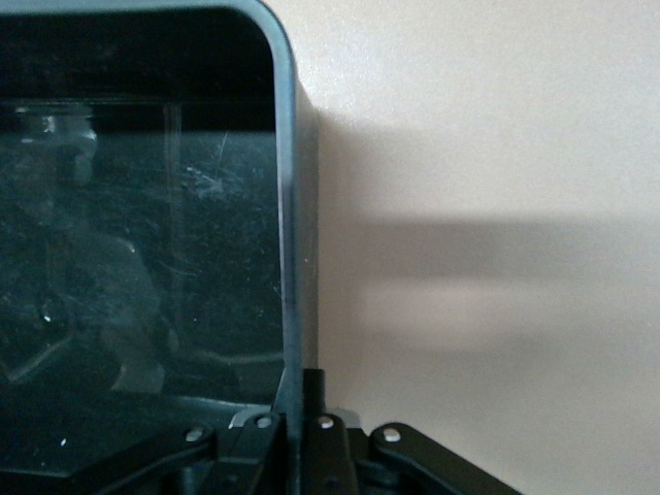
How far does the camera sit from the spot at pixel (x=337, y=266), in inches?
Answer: 8.3in
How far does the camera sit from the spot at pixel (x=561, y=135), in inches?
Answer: 7.3in
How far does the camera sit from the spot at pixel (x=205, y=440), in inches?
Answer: 4.3in
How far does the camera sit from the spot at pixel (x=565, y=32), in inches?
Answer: 7.0in
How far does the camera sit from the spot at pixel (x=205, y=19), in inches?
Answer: 3.9in
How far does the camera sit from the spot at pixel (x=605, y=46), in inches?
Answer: 7.0in
